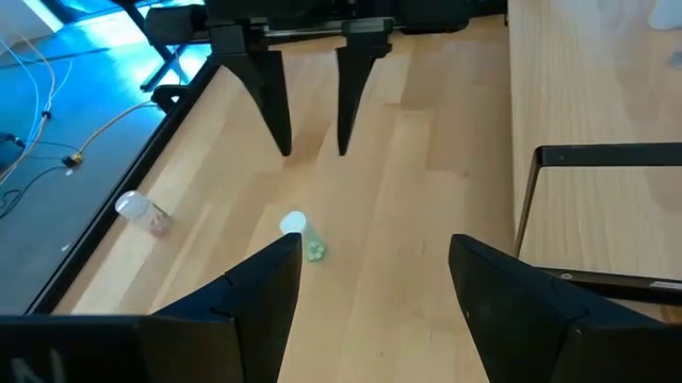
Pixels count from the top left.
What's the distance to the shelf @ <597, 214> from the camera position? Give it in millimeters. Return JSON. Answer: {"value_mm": 266}
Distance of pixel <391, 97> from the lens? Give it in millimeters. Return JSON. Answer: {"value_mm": 488}
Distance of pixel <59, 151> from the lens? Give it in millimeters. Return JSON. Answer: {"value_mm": 2613}
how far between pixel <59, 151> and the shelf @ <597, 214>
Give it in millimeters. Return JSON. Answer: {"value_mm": 3361}
